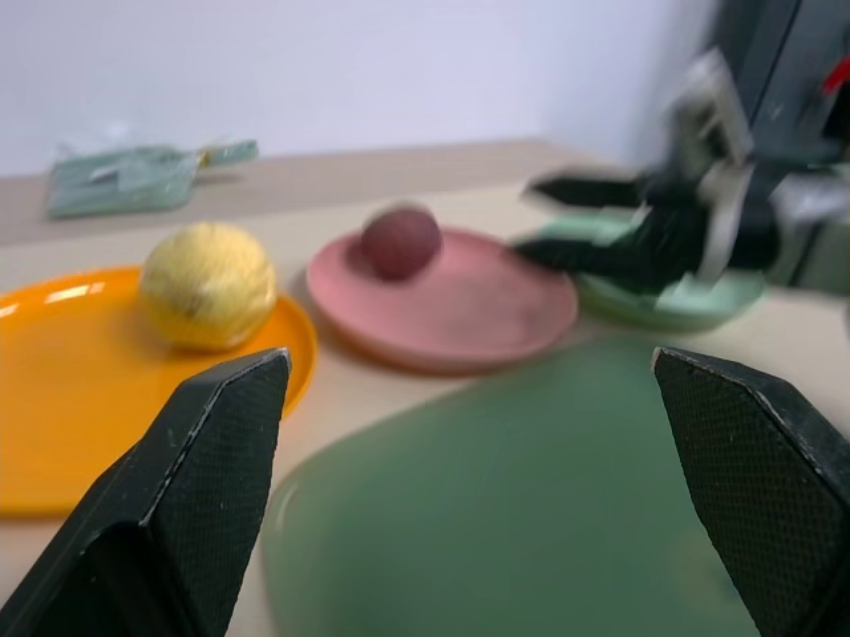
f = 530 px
Query: To get the pale yellow pear centred in the shot as soon as possible, should the camera turn left or right?
Result: left
Query: Sliding the pale yellow pear straight sideways out of the frame, which way is the longer trip, right or left?
Result: right
